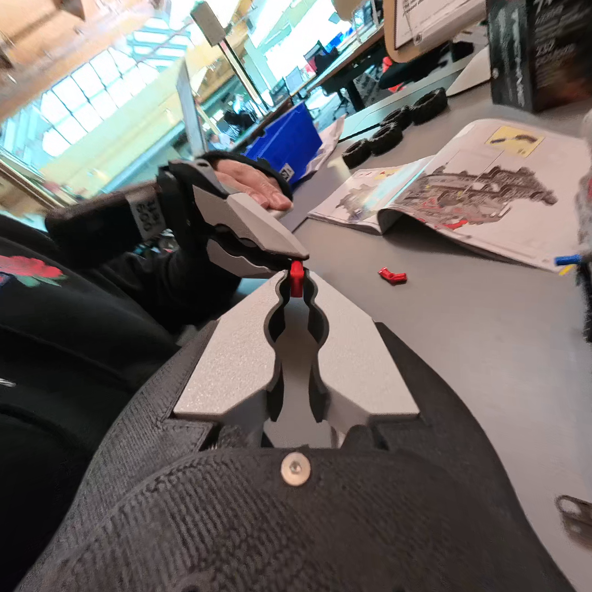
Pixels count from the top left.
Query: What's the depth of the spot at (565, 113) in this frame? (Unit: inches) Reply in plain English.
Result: The spot at (565, 113) appears at a camera distance of 9.6 inches.
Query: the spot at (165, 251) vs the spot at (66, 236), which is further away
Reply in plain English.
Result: Given the spot at (165, 251) and the spot at (66, 236), the farther one from the lens is the spot at (165, 251).
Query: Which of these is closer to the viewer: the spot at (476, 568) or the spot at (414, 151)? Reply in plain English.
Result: Between the spot at (476, 568) and the spot at (414, 151), the lens is nearest to the spot at (476, 568).
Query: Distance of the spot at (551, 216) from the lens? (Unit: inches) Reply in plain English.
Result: The spot at (551, 216) sits 7.2 inches from the camera.
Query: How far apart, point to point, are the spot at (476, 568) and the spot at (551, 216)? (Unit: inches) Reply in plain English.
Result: Measured in 3D, the distance from the spot at (476, 568) to the spot at (551, 216) is 9.3 inches.
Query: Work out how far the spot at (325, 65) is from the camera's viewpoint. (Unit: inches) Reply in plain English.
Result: Relative to the camera, the spot at (325, 65) sits at a depth of 146.8 inches.
